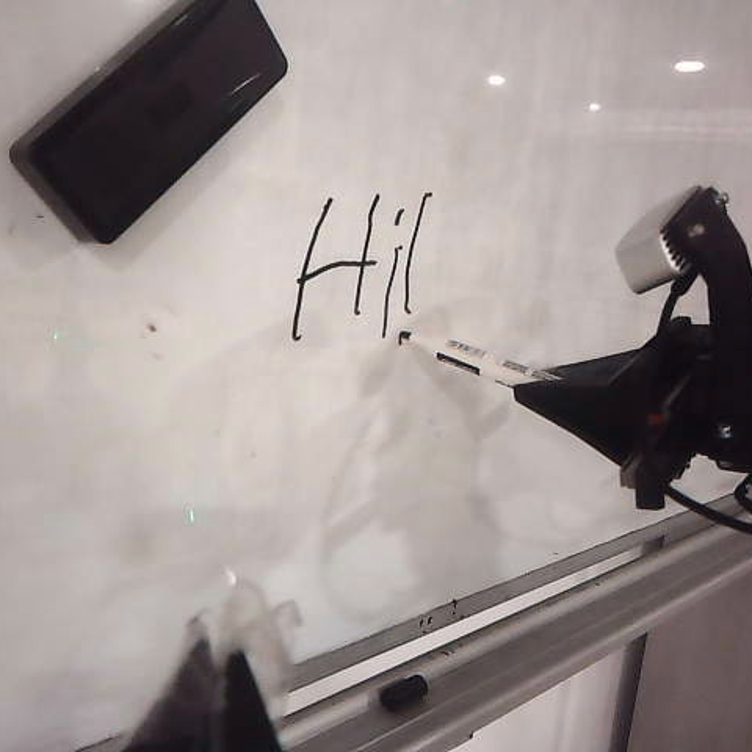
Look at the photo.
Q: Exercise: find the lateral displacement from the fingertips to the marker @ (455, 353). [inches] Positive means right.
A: 4.4
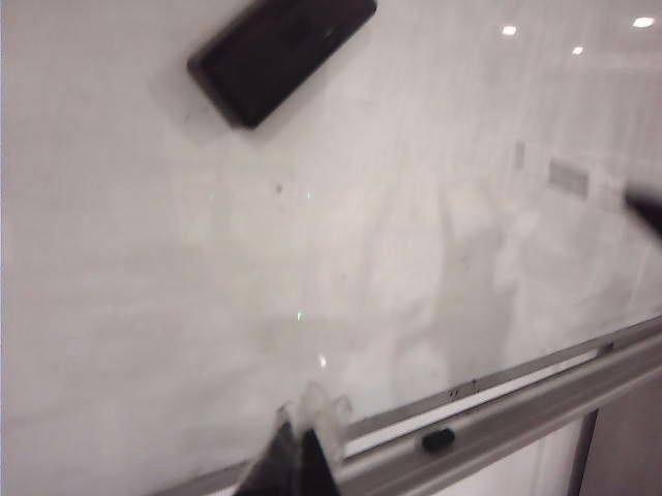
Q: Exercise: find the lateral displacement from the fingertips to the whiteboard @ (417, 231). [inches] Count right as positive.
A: 3.0
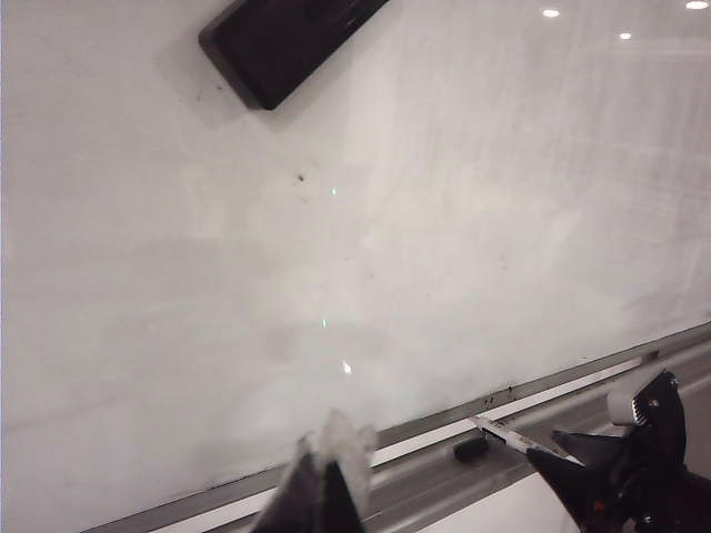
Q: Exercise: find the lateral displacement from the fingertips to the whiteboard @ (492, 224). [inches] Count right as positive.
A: 4.7
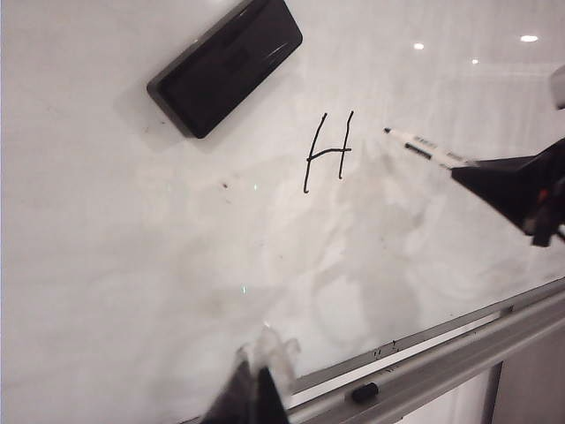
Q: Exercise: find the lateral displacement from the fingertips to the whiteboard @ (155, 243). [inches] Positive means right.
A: -4.0
